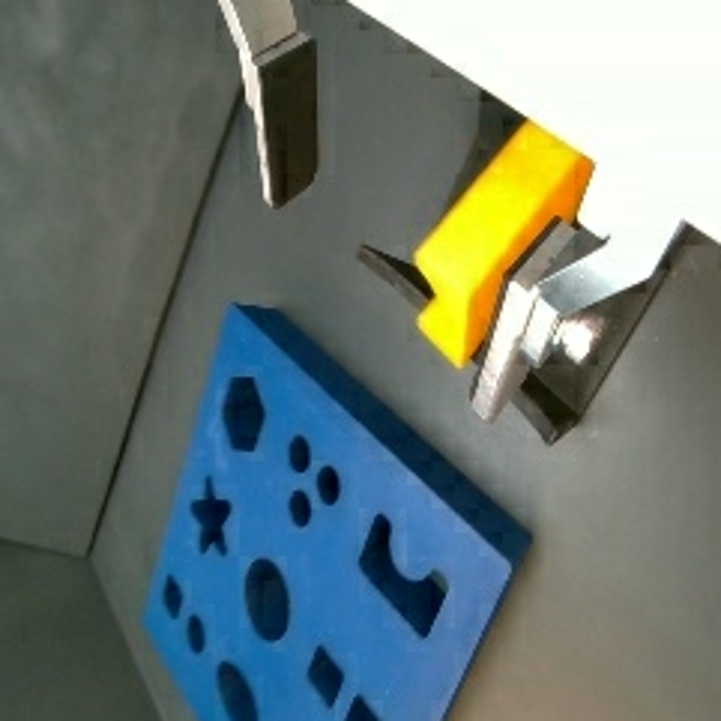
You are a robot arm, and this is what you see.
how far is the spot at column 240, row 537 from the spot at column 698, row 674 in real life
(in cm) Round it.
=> ~27 cm
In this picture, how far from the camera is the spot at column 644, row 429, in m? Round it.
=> ~0.24 m
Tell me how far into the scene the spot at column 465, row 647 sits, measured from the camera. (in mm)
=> ~242 mm
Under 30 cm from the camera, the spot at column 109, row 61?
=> no
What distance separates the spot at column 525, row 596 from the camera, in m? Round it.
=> ~0.27 m
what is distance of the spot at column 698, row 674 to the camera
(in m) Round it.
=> ~0.23 m
